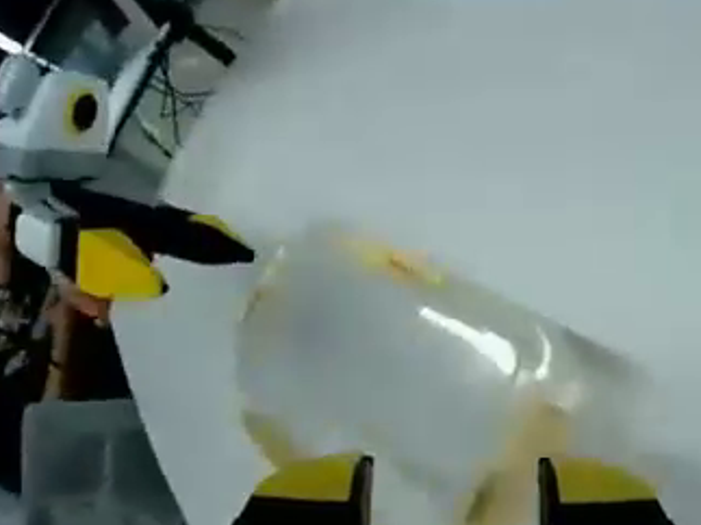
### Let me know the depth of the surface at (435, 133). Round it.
around 32 centimeters

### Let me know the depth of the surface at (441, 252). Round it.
around 28 centimeters

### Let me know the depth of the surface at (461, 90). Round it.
around 32 centimeters

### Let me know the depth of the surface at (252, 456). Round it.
around 34 centimeters

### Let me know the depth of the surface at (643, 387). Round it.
around 17 centimeters

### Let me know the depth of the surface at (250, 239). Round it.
around 46 centimeters

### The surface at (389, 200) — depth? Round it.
around 33 centimeters

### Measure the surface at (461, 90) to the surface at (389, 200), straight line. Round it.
around 10 centimeters

